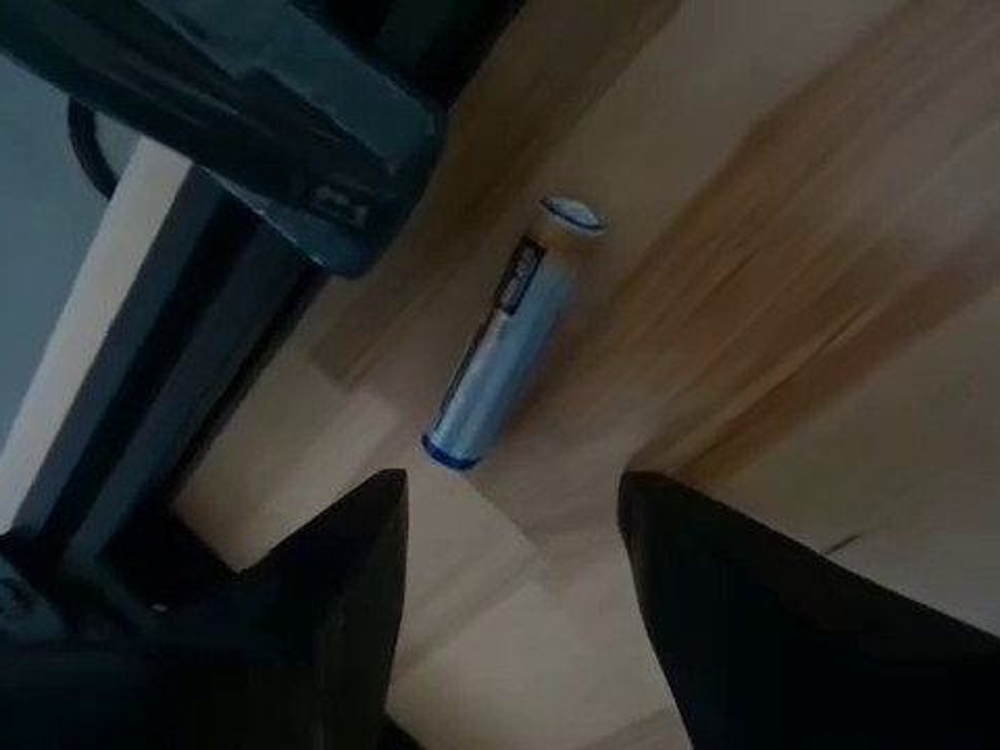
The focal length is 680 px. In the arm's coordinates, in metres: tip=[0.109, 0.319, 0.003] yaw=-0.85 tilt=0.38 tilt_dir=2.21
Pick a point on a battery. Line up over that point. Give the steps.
Battery: pixel (507, 332)
Where the gripper would land: (518, 490)
Error right in the picture ≈ 0.000 m
Error up in the picture ≈ 0.029 m
Picture right, in the arm's axes = (cos(yaw), sin(yaw)) = (cos(-0.85), sin(-0.85)) = (0.660, -0.751)
Picture up, in the arm's axes = (-sin(yaw), cos(yaw)) = (0.751, 0.660)
Move = error right × picture right + error up × picture up = 0.000 × (0.660, -0.751) + 0.029 × (0.751, 0.660) = (0.022, 0.019) m
Goal = tip + move = (0.109, 0.319) + (0.022, 0.019) = (0.131, 0.338) m
Length of the move = √(0.022² + 0.019²) = 0.029 m
Lined up before moving (within 0.02 m)? 0.029 ≥ 0.02, so no
